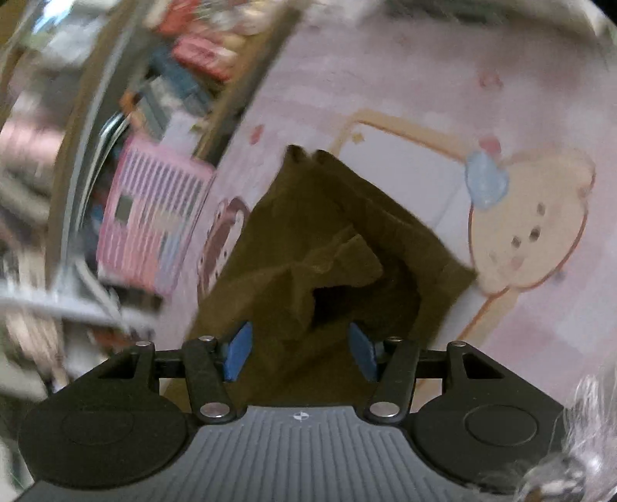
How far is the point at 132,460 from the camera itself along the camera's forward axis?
0.118 feet

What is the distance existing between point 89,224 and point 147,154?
253mm

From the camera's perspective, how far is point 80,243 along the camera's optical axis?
592 mm

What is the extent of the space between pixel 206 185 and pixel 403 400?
539mm

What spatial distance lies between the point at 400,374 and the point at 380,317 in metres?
0.127

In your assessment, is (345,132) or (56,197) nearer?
(345,132)

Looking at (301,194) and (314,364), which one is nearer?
(314,364)

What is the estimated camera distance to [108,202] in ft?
1.701

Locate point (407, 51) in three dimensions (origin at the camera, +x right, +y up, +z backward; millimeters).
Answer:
(107, 201, -213)

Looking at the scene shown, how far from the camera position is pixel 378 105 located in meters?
0.234

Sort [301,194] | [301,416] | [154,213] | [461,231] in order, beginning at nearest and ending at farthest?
[301,416] → [461,231] → [301,194] → [154,213]

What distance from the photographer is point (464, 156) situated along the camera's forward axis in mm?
165

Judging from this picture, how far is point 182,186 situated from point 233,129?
0.150 metres

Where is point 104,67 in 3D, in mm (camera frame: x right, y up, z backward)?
(-401, 392, -397)

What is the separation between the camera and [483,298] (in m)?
0.144

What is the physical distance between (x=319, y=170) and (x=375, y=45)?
0.173m

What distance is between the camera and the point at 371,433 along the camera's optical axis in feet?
0.160

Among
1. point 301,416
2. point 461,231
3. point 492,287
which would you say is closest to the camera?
point 301,416

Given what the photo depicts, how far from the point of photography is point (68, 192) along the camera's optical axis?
519 millimetres

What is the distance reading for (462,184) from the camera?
0.541 ft

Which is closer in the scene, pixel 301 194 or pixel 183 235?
pixel 301 194

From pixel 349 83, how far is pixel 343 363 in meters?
0.278

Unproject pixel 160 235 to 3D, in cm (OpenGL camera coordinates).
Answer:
(-28.9, 4.5, -55.8)
